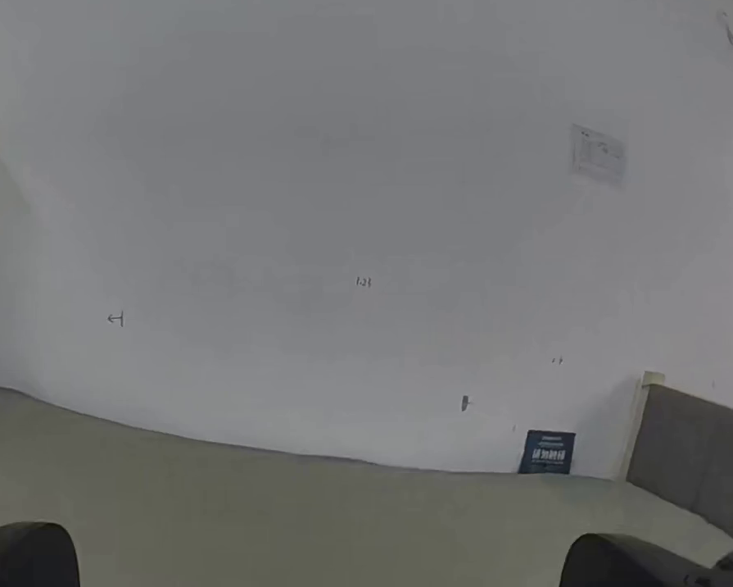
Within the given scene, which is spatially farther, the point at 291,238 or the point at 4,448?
the point at 291,238

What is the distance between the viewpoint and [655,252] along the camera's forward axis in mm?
1346

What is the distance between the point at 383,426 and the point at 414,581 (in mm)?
595

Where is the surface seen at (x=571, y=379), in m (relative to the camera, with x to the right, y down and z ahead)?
(0.622, 0.252, 1.309)

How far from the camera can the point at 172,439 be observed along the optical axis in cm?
104.0

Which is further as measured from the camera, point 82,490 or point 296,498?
point 296,498

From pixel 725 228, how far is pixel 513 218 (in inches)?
36.49

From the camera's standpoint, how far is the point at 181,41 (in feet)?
3.68

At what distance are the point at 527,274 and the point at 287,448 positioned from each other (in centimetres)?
82.3

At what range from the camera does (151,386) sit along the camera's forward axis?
113.5cm

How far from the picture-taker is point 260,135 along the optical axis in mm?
1163

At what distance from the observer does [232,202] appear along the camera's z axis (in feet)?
3.80

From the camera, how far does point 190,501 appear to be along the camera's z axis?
0.76 m

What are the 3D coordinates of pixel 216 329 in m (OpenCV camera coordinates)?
(-0.387, 0.091, 1.158)

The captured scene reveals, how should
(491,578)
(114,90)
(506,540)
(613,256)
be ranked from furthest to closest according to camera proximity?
1. (613,256)
2. (114,90)
3. (506,540)
4. (491,578)

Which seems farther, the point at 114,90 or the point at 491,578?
the point at 114,90

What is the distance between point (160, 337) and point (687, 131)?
1853 millimetres

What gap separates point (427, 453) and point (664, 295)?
0.94m

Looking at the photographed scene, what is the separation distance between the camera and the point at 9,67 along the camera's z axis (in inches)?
40.93

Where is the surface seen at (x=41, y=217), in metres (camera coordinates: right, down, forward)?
(-0.900, -0.227, 1.078)

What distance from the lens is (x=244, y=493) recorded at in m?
0.85

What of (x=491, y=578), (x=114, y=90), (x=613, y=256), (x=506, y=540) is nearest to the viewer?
(x=491, y=578)

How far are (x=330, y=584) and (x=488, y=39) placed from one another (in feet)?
4.66
